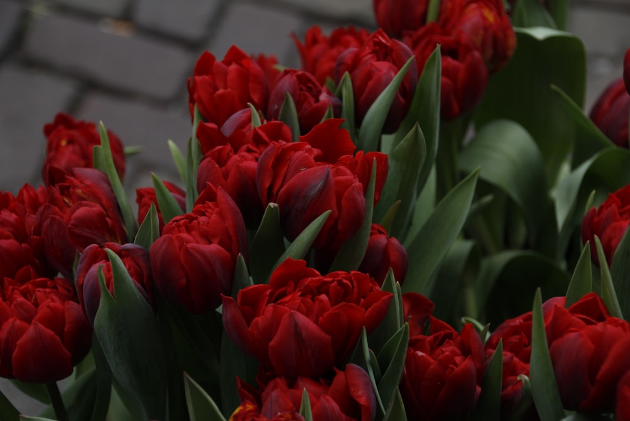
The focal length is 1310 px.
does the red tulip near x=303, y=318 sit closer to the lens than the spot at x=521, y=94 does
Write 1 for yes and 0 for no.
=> 1
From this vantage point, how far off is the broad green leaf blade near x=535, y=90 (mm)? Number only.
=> 801
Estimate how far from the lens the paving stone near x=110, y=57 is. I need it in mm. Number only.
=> 1679
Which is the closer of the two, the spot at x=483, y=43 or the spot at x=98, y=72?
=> spot at x=483, y=43
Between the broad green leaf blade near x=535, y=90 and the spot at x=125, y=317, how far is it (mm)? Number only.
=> 345
